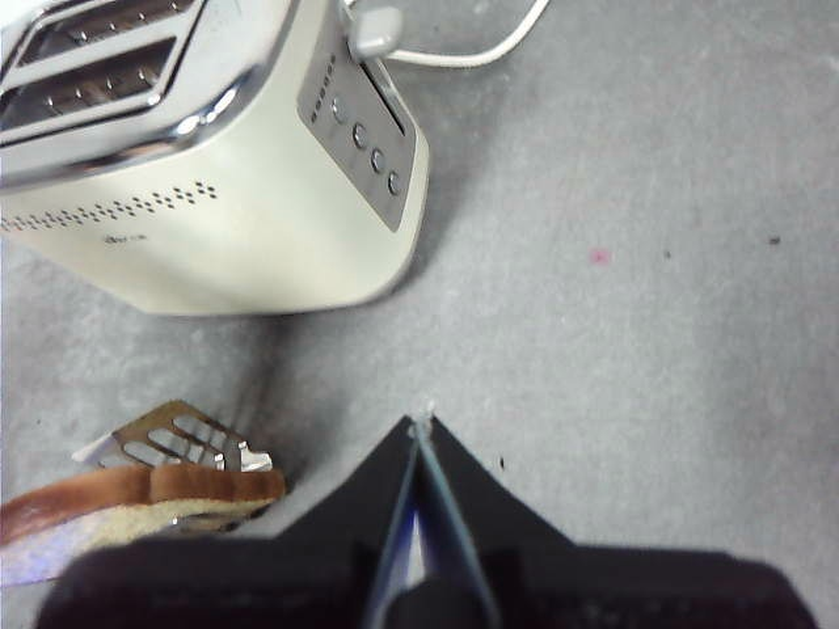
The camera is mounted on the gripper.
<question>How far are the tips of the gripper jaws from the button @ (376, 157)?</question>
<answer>It measures 23.4 centimetres.</answer>
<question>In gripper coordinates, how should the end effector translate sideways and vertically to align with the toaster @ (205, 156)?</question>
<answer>You'd move 9.7 centimetres to the left and 4.2 centimetres up.</answer>
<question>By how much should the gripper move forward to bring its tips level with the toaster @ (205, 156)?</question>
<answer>About 15.0 centimetres along the axis.</answer>
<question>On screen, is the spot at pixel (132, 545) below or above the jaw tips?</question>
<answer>In the photo, the spot at pixel (132, 545) is below the jaw tips.</answer>
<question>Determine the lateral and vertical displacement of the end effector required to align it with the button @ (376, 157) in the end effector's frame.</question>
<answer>To center the button @ (376, 157) on the tool axis, the gripper moves 2.9 centimetres to the left and 3.3 centimetres up.</answer>
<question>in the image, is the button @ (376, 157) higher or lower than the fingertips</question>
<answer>The button @ (376, 157) is higher in the image.</answer>
